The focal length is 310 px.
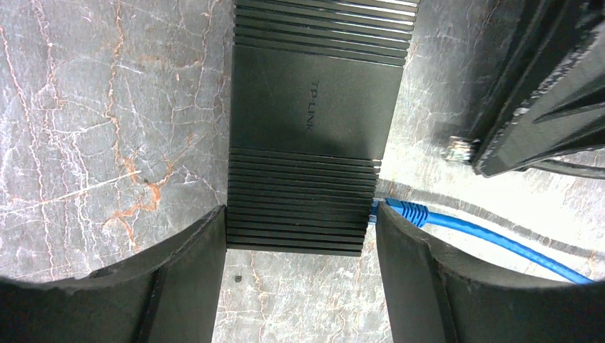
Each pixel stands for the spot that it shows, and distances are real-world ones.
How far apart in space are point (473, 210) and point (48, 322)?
0.617 feet

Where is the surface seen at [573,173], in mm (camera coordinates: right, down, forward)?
(138, 0, 159)

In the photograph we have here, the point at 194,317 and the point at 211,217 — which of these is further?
the point at 211,217

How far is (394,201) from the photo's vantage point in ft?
0.51

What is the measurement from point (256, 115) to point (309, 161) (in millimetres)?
29

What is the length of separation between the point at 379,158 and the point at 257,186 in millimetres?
53

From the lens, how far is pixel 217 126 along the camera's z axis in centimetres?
14.8

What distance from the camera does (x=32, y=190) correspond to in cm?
15.5

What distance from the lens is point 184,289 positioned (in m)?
0.09

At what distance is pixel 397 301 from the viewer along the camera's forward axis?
0.353ft

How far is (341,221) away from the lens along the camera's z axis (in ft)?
0.47

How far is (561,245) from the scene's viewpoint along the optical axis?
0.19m

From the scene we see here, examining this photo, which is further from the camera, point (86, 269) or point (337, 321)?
point (337, 321)

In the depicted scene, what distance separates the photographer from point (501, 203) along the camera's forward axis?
6.97 inches

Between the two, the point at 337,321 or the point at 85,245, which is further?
the point at 337,321

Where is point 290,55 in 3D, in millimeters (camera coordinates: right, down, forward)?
(-6, -43, 114)

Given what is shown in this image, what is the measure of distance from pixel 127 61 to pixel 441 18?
0.14 metres
